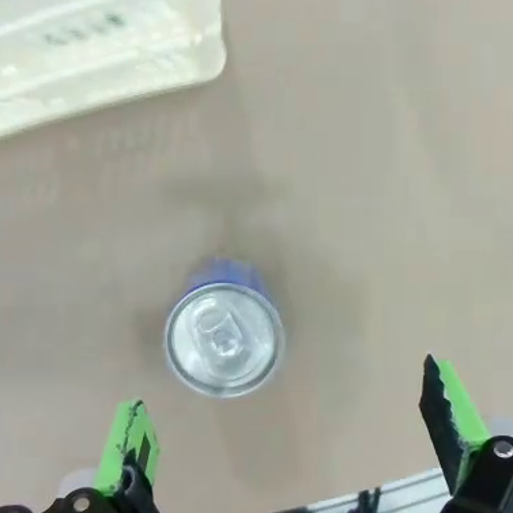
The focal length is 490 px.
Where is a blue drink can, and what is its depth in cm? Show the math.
Pixel: (223, 328)
Opposite edges: (178, 302), (279, 361)
Size in the image = √((279 − 178)² + (361 − 302)²) = 117 px
Real size ≈ 5.2 cm
Distance = focal length × real size ÷ size in the image = 490 × 5.2 ÷ 117 = 21.8 cm
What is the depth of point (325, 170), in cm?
33.8
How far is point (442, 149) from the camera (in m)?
0.340
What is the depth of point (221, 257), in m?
0.340
